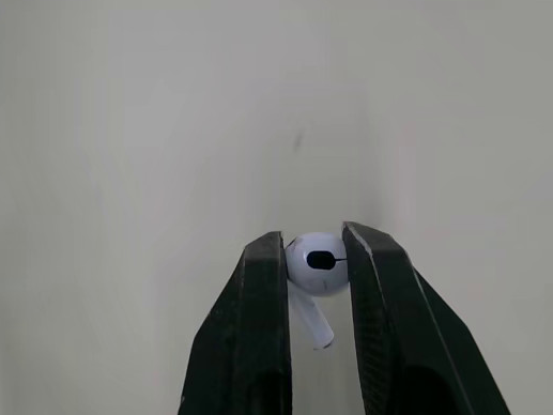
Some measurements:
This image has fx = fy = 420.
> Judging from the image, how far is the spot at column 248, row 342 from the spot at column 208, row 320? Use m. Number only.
0.011
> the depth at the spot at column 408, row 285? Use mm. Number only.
71
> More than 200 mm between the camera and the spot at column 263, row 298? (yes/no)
no
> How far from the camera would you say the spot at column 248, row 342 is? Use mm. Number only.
64
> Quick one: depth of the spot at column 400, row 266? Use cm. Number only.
7.4
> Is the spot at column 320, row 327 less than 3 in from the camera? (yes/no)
no
